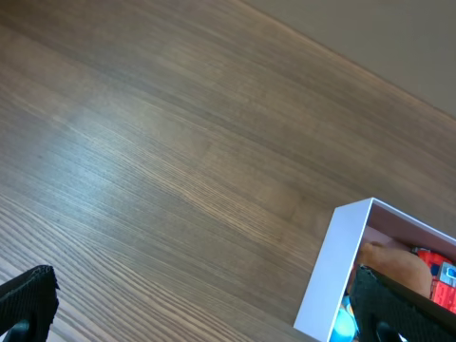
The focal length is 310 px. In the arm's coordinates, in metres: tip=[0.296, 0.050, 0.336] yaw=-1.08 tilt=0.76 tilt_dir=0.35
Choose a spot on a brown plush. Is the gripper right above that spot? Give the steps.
Brown plush: at (393, 261)
Going straight down, the gripper lands at: (171, 268)
Gap right in the picture: about 0.287 m
Gap up in the picture: about 0.010 m
Picture right, in the arm's axes = (cos(yaw), sin(yaw)) = (cos(-1.08), sin(-1.08)) = (0.471, -0.882)
Picture up, in the arm's axes = (-sin(yaw), cos(yaw)) = (0.882, 0.471)
Move = gap right * picture right + gap up * picture up = 0.287 * (0.471, -0.882) + 0.010 * (0.882, 0.471) = (0.144, -0.248) m
Goal = tip + move = (0.296, 0.050) + (0.144, -0.248) = (0.440, -0.198) m
Length of the move = sqrt(0.144^2 + (-0.248)^2) = 0.287 m
Lined up (within 0.02 m)? 0.287 >= 0.02, so no
